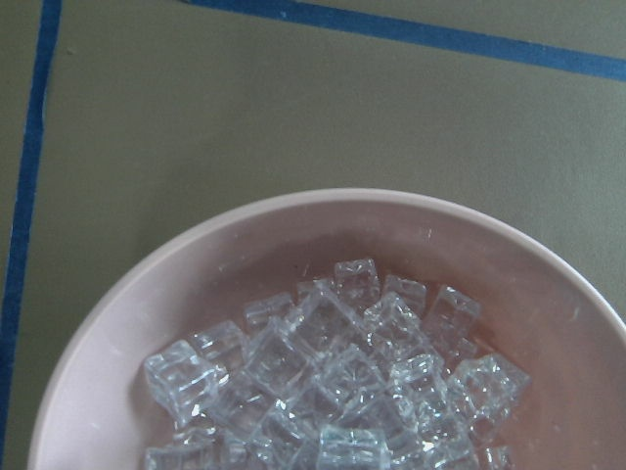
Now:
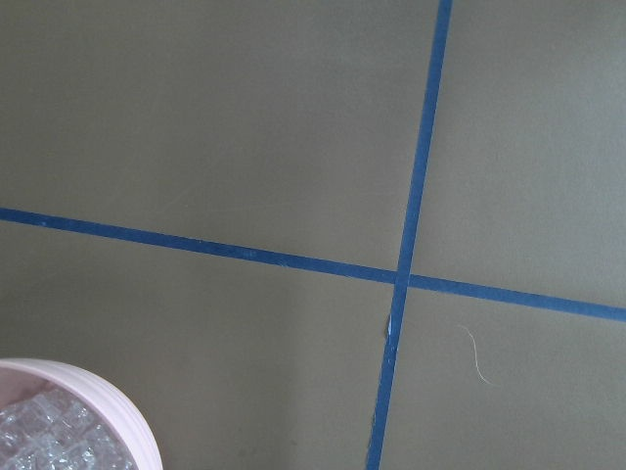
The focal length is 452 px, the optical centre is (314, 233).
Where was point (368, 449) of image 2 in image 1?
out of view
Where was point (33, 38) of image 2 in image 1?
out of view
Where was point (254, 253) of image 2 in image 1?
out of view
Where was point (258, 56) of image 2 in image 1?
out of view
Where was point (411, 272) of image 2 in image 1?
out of view
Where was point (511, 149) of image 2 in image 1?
out of view
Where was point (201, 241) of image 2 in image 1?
[552, 44]
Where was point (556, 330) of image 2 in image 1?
out of view
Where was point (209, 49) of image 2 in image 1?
out of view
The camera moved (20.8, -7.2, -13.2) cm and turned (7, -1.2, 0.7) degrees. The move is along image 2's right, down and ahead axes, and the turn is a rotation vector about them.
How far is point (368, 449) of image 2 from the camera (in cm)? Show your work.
Same point in image 1: out of view, so can't triangulate
Estimated depth: about 34.7 cm
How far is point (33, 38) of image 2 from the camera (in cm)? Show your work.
Same point in image 1: out of view, so can't triangulate
Estimated depth: about 36.7 cm
